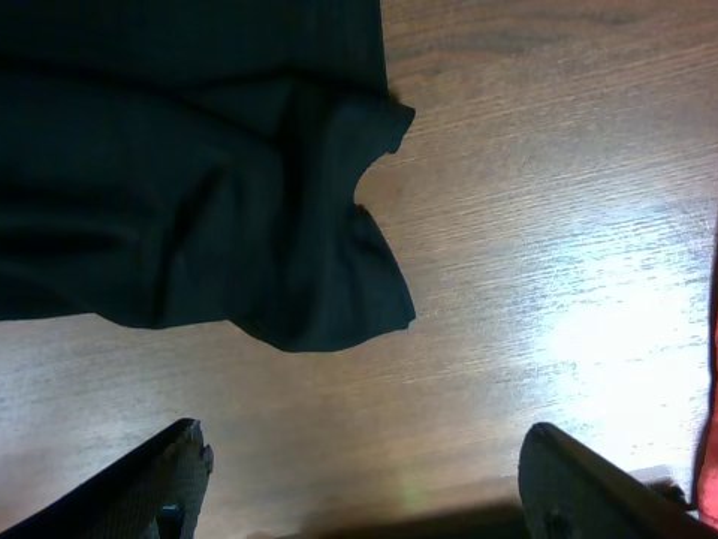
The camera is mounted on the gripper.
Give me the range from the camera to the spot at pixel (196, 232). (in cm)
27.5

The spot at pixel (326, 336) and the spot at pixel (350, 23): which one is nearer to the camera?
spot at pixel (350, 23)

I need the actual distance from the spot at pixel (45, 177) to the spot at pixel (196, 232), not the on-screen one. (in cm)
8.9

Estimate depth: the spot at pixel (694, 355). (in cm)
30.6

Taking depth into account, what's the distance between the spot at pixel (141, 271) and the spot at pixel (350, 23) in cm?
18.1

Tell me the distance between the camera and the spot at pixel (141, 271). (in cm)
28.7

